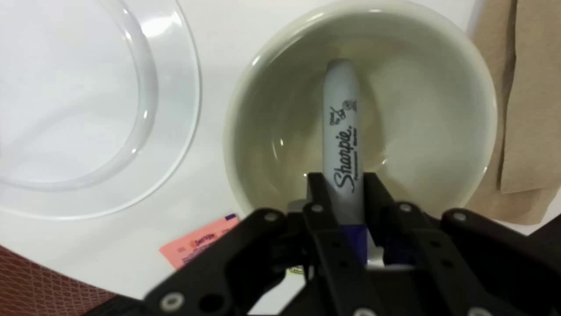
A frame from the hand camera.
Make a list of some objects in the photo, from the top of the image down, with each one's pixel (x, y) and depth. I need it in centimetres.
1. brown paper napkin: [494, 35]; 19.8 cm
2. clear plastic plate: [99, 99]; 19.2 cm
3. white bowl: [428, 123]; 18.4 cm
4. brown paper napkin: [532, 160]; 22.9 cm
5. pink sweetener packet: [179, 252]; 24.4 cm

